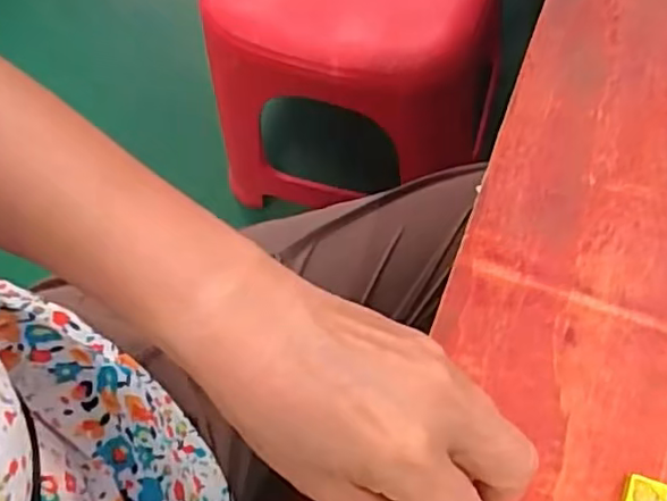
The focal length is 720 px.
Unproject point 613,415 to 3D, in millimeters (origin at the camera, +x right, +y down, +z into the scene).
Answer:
(118, 69, 289)

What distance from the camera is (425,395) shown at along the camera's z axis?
0.229 meters

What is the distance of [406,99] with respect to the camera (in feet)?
2.354

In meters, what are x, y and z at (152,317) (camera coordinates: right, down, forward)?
(-0.060, 0.023, 0.248)

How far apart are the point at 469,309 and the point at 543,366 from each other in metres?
0.040

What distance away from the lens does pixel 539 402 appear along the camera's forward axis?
11.61 inches

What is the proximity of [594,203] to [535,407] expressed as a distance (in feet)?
0.319

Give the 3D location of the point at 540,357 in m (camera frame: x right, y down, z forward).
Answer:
(0.090, 0.046, 0.300)

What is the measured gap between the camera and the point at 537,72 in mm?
339

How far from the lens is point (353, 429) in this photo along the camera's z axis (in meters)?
0.225

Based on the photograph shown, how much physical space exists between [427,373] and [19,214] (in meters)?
0.159

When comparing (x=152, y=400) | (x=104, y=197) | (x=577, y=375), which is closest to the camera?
(x=104, y=197)

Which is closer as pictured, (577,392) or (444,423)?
(444,423)

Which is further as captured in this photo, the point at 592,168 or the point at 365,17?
the point at 365,17

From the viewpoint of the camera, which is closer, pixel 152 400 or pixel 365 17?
pixel 152 400

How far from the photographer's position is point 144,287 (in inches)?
9.78

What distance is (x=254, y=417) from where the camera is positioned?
0.783ft

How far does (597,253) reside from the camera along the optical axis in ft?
1.022

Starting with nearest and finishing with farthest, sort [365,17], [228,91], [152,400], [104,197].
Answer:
[104,197] → [152,400] → [365,17] → [228,91]

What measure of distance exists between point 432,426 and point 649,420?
119 millimetres

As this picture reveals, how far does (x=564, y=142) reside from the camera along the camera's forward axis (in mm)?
329

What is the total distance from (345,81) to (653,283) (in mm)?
469

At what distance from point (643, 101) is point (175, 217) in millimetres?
223
